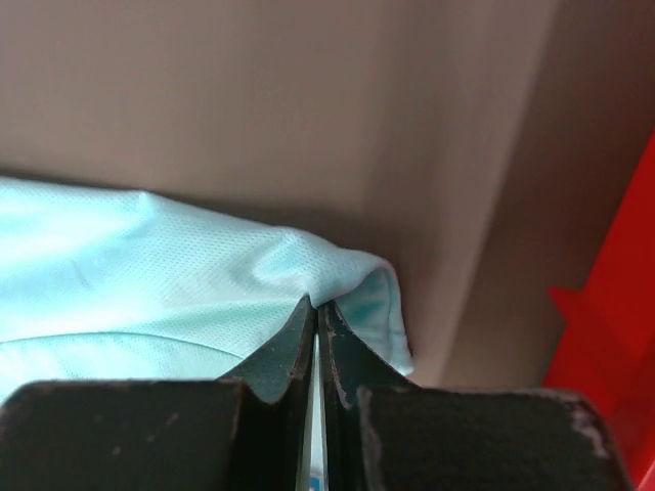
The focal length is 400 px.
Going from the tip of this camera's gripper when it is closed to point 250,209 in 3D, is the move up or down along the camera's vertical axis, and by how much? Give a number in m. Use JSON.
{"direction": "up", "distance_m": 0.035}

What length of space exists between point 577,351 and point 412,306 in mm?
53

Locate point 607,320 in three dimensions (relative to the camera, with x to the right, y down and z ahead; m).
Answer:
(0.076, 0.020, 0.108)

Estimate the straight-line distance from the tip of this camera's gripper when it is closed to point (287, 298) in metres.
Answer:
0.012

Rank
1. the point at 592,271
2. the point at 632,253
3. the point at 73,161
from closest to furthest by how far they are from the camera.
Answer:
the point at 632,253 → the point at 592,271 → the point at 73,161

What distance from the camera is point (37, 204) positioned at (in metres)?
0.149

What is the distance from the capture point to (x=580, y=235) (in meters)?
0.127

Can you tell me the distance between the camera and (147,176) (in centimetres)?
14.8

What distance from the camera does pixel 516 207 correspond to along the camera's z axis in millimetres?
128

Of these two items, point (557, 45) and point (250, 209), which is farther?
point (250, 209)

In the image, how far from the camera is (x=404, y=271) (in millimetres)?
142

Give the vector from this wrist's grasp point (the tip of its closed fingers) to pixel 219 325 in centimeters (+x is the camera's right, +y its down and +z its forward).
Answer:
(-3.8, 0.9, 0.5)

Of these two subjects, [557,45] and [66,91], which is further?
[66,91]

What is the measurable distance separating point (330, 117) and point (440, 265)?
62mm

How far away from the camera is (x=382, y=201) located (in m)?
0.135

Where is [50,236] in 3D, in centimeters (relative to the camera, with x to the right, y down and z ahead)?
(-10.7, -0.5, 15.4)

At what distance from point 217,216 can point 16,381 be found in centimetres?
12.5

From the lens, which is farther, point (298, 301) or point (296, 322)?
point (298, 301)

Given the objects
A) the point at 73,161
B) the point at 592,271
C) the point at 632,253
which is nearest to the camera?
the point at 632,253

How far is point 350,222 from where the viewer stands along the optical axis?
140mm

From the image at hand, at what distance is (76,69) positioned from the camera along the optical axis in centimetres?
13.9

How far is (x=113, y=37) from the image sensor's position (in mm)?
133

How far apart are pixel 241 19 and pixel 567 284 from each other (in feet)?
0.447

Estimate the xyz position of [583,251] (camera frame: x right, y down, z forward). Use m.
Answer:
(0.083, 0.001, 0.128)

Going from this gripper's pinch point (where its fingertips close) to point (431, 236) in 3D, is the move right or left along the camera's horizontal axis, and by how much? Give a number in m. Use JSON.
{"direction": "right", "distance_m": 0.039}

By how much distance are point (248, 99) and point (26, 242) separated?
106 mm

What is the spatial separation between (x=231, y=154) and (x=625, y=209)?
0.125 meters
